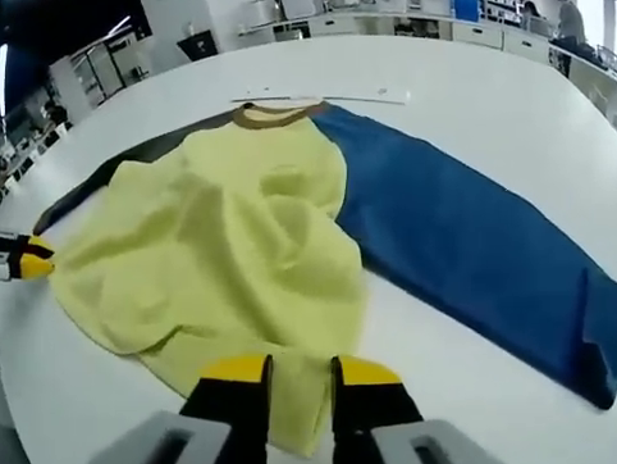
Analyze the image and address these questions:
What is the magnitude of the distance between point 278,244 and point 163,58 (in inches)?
137.35

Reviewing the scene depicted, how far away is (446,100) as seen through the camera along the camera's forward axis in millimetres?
300

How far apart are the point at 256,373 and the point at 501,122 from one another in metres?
0.357

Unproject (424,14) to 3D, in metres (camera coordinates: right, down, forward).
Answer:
(0.902, -1.632, 1.403)

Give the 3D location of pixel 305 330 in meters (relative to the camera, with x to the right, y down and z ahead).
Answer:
(-0.001, 0.052, 0.138)

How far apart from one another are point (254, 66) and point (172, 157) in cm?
45.3

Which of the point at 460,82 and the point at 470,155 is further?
the point at 460,82

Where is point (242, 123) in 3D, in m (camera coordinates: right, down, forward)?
(-0.086, -0.143, 0.329)

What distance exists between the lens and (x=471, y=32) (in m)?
1.270

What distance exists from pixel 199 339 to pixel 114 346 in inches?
3.01

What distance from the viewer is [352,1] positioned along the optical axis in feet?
9.261

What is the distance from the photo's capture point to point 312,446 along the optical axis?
9.7cm

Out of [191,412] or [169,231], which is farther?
[169,231]

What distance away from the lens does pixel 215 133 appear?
0.324 meters

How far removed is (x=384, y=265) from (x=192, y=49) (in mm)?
2755

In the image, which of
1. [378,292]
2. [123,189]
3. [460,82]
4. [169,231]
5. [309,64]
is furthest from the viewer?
[309,64]

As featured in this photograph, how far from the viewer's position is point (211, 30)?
6.524 ft

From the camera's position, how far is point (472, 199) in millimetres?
179

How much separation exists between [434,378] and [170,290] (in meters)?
0.175

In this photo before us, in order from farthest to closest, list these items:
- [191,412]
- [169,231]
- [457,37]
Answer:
[457,37] > [169,231] > [191,412]

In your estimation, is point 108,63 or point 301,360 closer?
point 301,360

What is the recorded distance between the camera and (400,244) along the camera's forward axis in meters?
0.165

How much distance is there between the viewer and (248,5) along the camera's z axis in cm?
179.8
